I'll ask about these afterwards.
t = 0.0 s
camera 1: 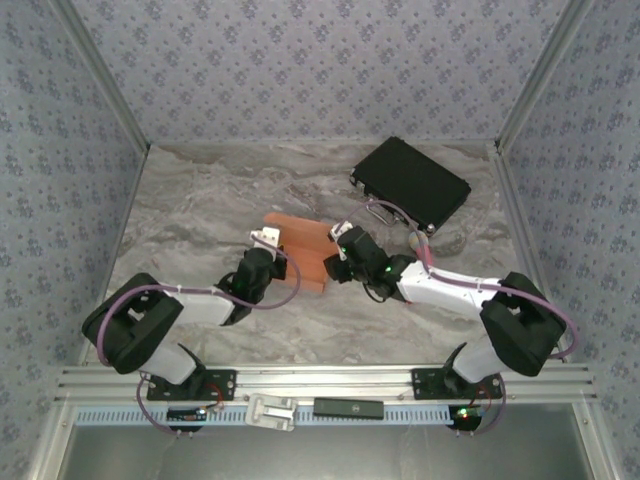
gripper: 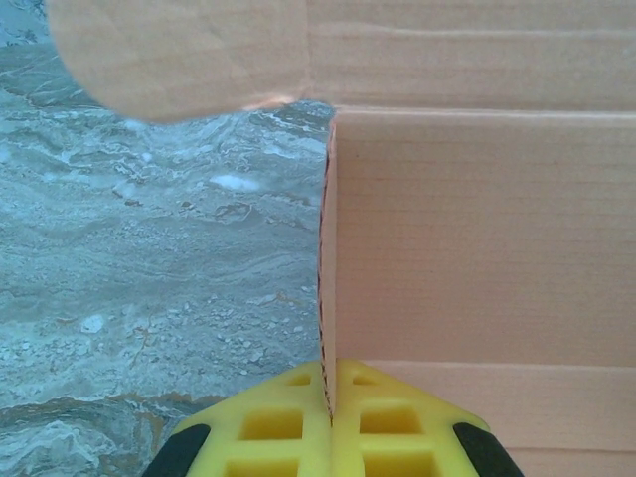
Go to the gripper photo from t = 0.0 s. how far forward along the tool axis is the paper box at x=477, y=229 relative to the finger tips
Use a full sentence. Along where the gripper points, the separation between its tips and the paper box at x=477, y=229 is 18 mm.
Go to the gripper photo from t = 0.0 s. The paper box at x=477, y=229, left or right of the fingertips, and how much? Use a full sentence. The left/right gap between the gripper fingers and the paper box at x=477, y=229 measures 36 mm to the right.
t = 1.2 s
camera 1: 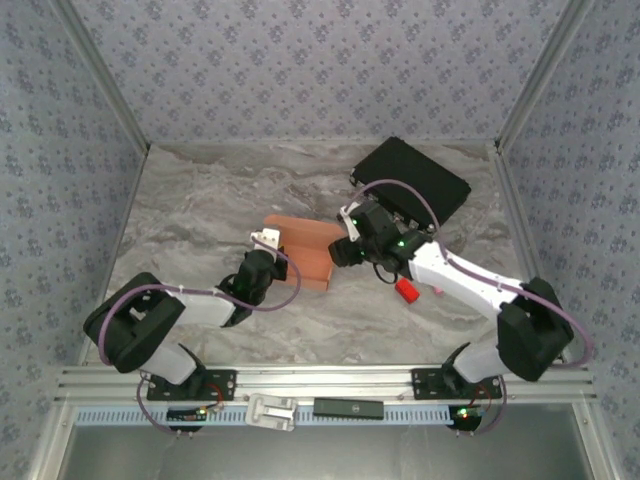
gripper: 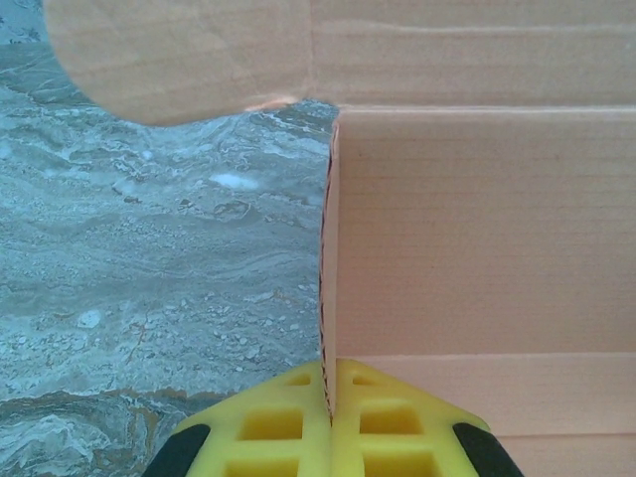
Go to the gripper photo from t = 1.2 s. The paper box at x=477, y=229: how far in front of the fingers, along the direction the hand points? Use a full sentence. Projected onto the approach axis, the distance from the fingertips to the paper box at x=477, y=229 comes to 16 mm.
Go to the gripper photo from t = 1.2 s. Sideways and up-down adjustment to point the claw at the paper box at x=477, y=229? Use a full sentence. You point straight at the paper box at x=477, y=229 after moving 35 mm to the right and 34 mm up.
